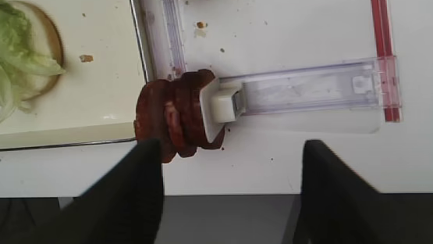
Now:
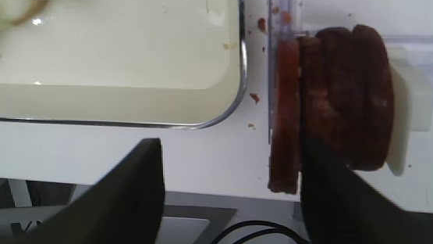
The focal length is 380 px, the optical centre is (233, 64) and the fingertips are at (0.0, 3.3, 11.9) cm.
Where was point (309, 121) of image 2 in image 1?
[166, 119]
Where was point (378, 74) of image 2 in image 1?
[196, 90]
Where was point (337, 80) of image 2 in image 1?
[178, 95]
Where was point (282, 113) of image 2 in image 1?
[149, 116]
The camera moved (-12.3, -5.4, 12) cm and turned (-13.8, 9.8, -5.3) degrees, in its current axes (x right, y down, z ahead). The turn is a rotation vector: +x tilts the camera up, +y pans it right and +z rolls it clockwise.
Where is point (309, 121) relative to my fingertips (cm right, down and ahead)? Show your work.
Same point in image 1: (166, 119)
Lens distortion: small
Corrected for the turn = (166, 119) rotated by (13.8, -9.8, 5.3) degrees = (96, 17)
Parallax in x = 96 - 309 = -213 px
Pixels from centre = 96 - 233 = -137 px
Depth = (focal length × move right - pixels from centre × move ahead) / parallax = (380 × (-12.3) - (-137) × 12) / (-213) = (-4674 - (-1644)) / (-213) = -3030 / (-213) = 14.2 cm
Right of the camera = (x - centre x) × depth / focal length = (309 - 233) × 14.2 / 380 = 2.8 cm
Down from the camera = (y - centre y) × depth / focal length = (121 - 64) × 14.2 / 380 = 2.1 cm
From the fingertips = (right, down, depth) - fingertips = (2.8, 2.1, 14.2) - (0.0, 3.3, 11.9) = (2.8, -1.2, 2.3) cm
Is that point where the fingertips would close? no
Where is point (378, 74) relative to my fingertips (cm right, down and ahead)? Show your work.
Same point in image 1: (196, 90)
Lens distortion: small
Corrected for the turn = (196, 90) rotated by (13.8, -9.8, 5.3) degrees = (129, -10)
Parallax in x = 129 - 378 = -249 px
Pixels from centre = 129 - 233 = -104 px
Depth = (focal length × move right - pixels from centre × move ahead) / parallax = (380 × (-12.3) - (-104) × 12) / (-249) = (-4674 - (-1248)) / (-249) = -3426 / (-249) = 13.8 cm
Right of the camera = (x - centre x) × depth / focal length = (378 - 233) × 13.8 / 380 = 5.3 cm
Down from the camera = (y - centre y) × depth / focal length = (74 - 64) × 13.8 / 380 = 0.4 cm
From the fingertips = (right, down, depth) - fingertips = (5.3, 0.4, 13.8) - (0.0, 3.3, 11.9) = (5.3, -2.9, 1.9) cm
Is that point where the fingertips would close? no
